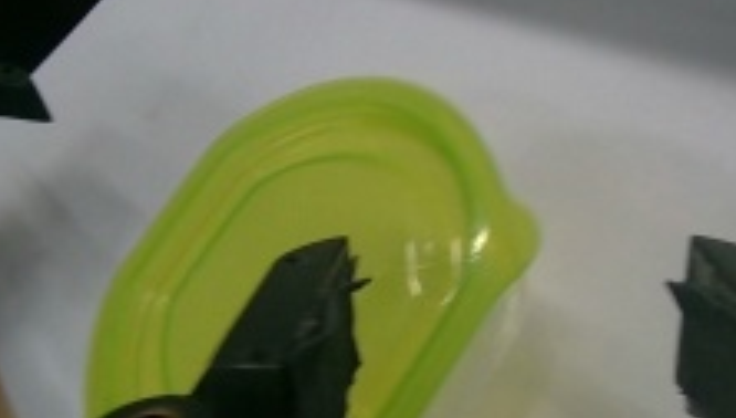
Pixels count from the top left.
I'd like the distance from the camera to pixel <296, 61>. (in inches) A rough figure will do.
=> I'd estimate 12 inches.
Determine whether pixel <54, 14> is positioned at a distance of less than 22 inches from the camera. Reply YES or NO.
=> NO
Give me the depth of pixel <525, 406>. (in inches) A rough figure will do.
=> About 7 inches from the camera.
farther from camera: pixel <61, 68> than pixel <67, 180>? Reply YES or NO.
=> YES
